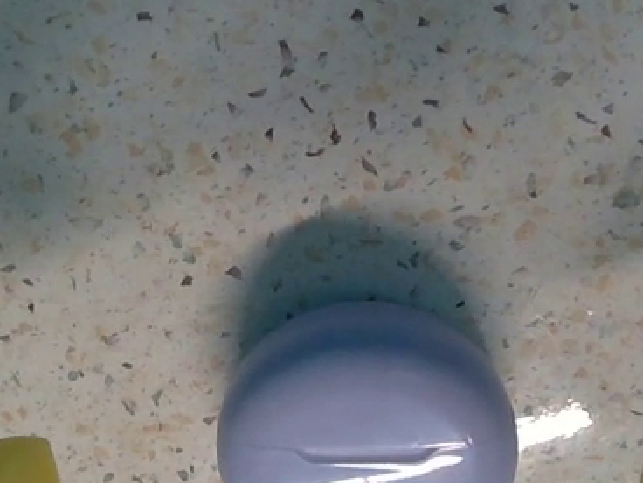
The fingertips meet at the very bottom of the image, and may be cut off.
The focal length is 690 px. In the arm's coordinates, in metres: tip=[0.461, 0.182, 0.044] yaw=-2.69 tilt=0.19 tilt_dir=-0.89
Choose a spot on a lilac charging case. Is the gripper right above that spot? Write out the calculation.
Lilac charging case: pixel (367, 436)
Where the gripper would land: (350, 431)
Gap right in the image ≈ 0.003 m
Gap up in the image ≈ -0.001 m
Image right, in the arm's axes = (cos(yaw), sin(yaw)) = (cos(-2.69), sin(-2.69)) = (-0.900, -0.436)
Image up, in the arm's axes = (-sin(yaw), cos(yaw)) = (0.436, -0.900)
Move = gap right × image right + gap up × image up = 0.003 × (-0.900, -0.436) + (-0.001) × (0.436, -0.900) = (-0.003, 0.000) m
Goal = tip + move = (0.461, 0.182) + (-0.003, 0.000) = (0.458, 0.182) m
Distance to move = √((-0.003)² + 0.000²) = 0.003 m
Lined up (within 0.02 m)? 0.003 < 0.02, so yes
